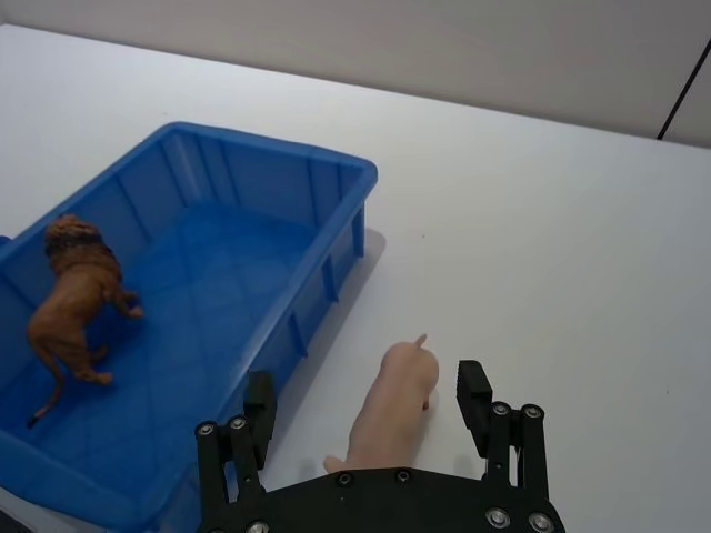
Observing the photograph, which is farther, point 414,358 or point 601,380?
point 601,380

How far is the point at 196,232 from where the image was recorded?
353mm

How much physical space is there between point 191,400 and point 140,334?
0.217 feet

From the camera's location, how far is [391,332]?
290mm

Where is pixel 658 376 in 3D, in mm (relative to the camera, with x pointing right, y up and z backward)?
(183, -66, -260)

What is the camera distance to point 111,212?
0.994 feet

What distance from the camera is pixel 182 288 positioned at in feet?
1.036

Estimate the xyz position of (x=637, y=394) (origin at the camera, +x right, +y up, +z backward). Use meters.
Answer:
(0.166, -0.075, -0.253)

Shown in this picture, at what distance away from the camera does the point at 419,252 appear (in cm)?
33.7

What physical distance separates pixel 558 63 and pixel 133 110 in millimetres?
461

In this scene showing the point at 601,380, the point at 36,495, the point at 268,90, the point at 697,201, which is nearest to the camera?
the point at 36,495

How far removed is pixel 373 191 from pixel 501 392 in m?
0.204

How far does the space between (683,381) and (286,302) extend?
239mm

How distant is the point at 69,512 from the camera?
0.160m

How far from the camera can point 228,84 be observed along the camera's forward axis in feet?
1.764

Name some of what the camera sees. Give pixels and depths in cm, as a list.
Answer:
- pink doll (394,404): 20.4 cm
- brown doll (72,294): 24.9 cm

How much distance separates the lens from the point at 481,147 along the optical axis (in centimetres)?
42.6

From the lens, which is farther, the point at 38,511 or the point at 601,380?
the point at 601,380
